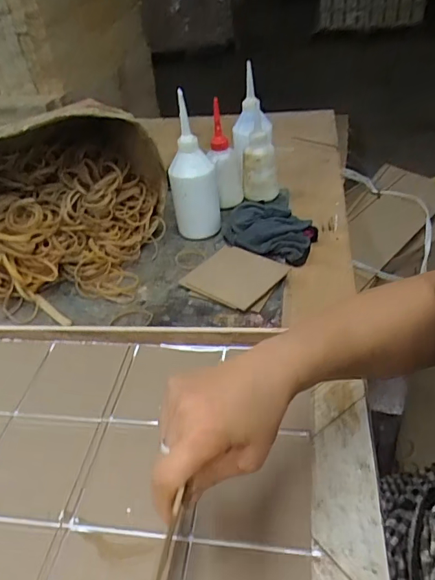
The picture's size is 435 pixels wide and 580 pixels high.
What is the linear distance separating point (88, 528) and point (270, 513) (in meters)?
0.159

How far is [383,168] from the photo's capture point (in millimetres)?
927

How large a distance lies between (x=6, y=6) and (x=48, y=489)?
153.2 centimetres

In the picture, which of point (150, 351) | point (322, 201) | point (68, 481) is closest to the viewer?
point (68, 481)

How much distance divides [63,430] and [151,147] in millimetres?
407

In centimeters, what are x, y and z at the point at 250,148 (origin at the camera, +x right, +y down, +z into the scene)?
(5.5, -23.4, 76.7)

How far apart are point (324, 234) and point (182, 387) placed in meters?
0.490

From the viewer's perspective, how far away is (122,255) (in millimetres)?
697

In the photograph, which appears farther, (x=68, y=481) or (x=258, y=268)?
(x=258, y=268)

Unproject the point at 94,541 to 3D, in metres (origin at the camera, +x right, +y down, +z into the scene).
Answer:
(-0.104, 0.214, 0.395)

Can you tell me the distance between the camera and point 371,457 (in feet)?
1.421

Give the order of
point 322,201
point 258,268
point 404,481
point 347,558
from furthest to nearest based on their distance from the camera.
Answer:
1. point 322,201
2. point 258,268
3. point 404,481
4. point 347,558

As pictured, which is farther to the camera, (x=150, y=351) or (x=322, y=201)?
(x=322, y=201)

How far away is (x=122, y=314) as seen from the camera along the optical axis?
2.024ft

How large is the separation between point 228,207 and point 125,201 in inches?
7.32

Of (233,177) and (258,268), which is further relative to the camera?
(233,177)

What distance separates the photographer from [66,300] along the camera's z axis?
65.5cm

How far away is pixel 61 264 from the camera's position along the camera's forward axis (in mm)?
671

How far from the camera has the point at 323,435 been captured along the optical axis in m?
0.444

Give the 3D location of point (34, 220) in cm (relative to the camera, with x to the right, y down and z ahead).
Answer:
(-25.4, -9.7, 64.5)

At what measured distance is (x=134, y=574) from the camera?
1.216 feet

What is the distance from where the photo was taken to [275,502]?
1.353 ft

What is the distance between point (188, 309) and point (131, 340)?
0.285ft
